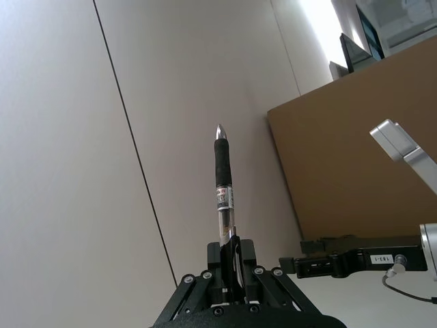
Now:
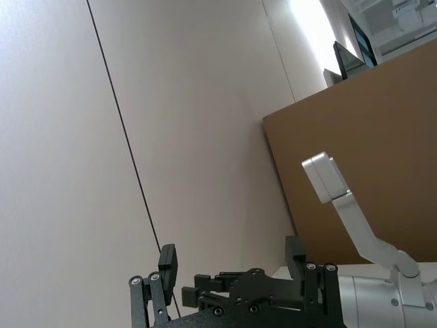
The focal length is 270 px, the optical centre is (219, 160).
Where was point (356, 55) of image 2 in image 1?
[363, 48]
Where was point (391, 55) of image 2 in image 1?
[399, 47]
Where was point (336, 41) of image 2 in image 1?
[343, 33]
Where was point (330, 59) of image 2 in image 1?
[337, 52]
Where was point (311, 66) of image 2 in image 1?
[316, 59]
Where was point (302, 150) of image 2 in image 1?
[306, 144]
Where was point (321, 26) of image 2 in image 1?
[327, 18]
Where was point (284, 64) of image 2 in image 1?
[289, 57]
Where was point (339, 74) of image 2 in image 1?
[345, 67]
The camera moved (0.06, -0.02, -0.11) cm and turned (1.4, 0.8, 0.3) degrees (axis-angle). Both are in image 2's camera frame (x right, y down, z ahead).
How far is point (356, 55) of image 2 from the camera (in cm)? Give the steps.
Same point in image 1: (363, 48)
Lens distortion: small
Without the rotation = (363, 48) rotated by (-1.4, -0.8, -0.3) degrees = (356, 56)
Disparity in y = 56 - 55 = 1 px, too small to triangulate
Depth ~ 235.7 cm
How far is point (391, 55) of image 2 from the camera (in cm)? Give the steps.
Same point in image 1: (399, 47)
Lens distortion: small
Without the rotation = (399, 47) rotated by (-1.4, -0.8, -0.3) degrees = (391, 55)
Disparity in x = 391 - 391 = 0 px, too small to triangulate
Depth ~ 267.8 cm
